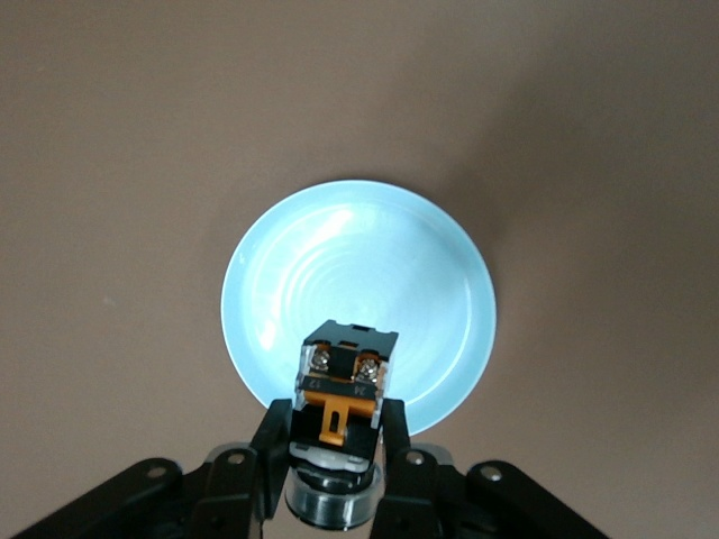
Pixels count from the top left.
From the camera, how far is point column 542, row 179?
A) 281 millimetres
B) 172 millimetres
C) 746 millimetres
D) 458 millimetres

A

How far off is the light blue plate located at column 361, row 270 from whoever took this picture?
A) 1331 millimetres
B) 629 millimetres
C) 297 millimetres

C

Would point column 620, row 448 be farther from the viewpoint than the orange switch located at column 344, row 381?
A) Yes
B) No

A

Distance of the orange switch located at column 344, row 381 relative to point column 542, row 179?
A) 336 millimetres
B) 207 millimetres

B

